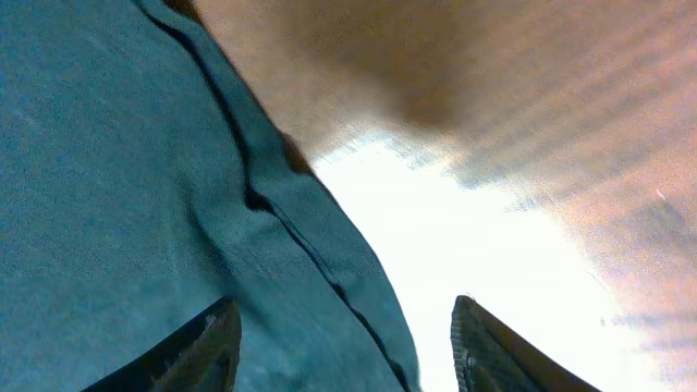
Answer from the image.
### distance gripper fingertips→the fabric at (163, 219)?
[1] 9.8 cm
[2] 39.8 cm
[3] 19.8 cm
[4] 80.0 cm
1

